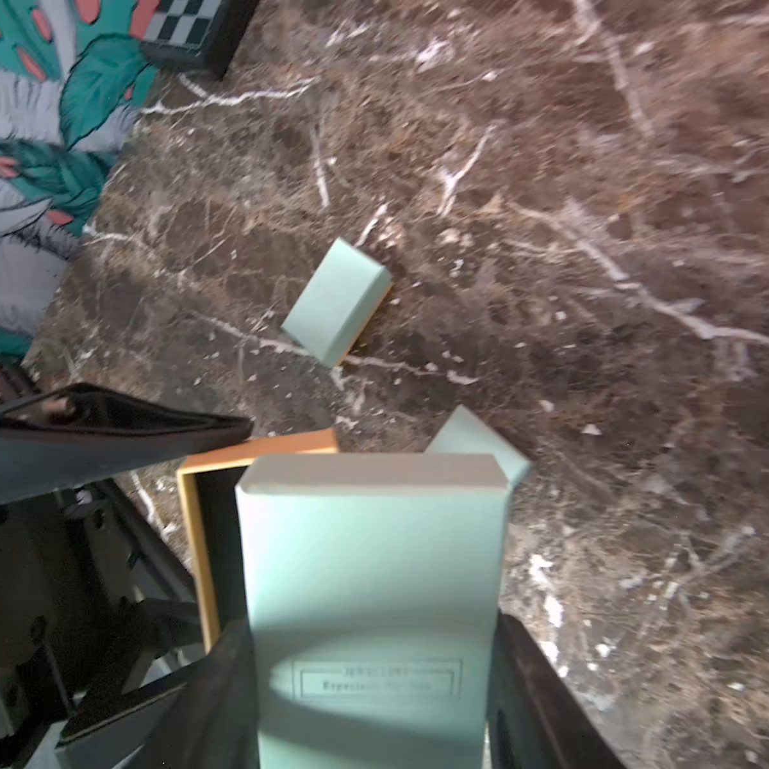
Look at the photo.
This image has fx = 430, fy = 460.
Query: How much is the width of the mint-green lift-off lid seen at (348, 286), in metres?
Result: I'd say 0.056m.
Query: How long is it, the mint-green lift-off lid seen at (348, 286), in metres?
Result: Around 0.079m, longest side.
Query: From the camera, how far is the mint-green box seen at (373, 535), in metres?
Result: It's 0.083m away.
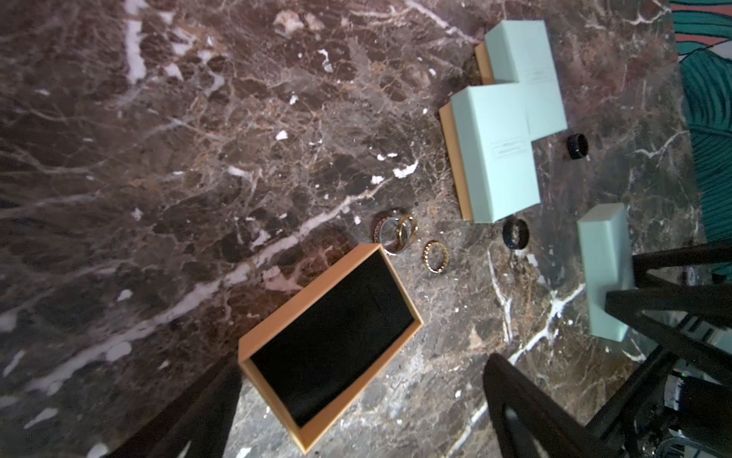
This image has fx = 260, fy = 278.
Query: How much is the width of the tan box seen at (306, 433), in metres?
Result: I'd say 0.051m.
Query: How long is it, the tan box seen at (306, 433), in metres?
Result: Around 0.076m, longest side.
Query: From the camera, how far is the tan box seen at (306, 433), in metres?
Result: It's 0.107m away.
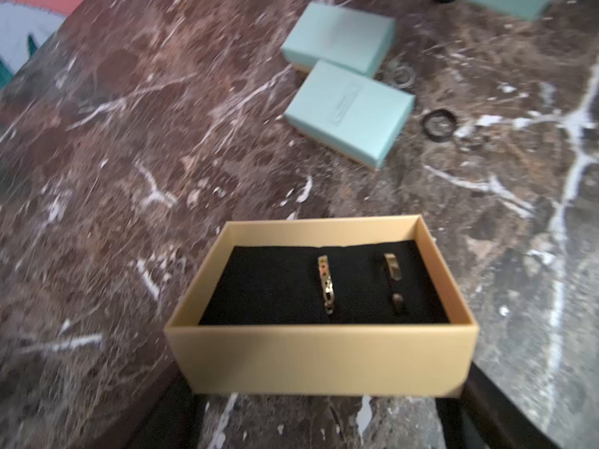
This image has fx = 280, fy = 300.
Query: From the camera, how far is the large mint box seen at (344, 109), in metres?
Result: It's 0.203m away.
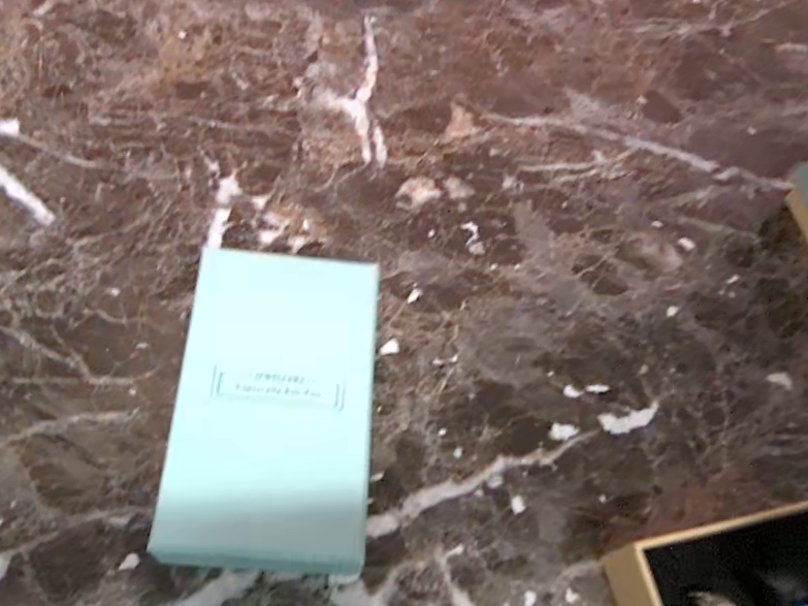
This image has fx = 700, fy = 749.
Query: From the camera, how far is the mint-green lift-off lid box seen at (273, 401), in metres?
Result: It's 0.182m away.
